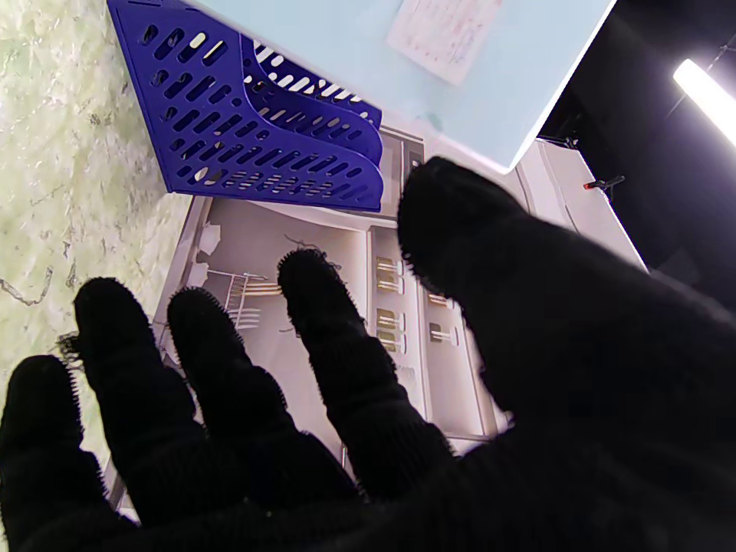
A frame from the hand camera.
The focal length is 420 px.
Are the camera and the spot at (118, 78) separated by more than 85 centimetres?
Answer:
no
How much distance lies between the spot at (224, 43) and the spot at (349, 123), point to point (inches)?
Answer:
8.5 inches
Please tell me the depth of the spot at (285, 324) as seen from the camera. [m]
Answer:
0.779 metres
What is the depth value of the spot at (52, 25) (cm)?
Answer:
28.5 centimetres
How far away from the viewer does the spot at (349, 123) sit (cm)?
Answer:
58.4 centimetres
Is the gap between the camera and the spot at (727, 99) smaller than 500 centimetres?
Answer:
yes
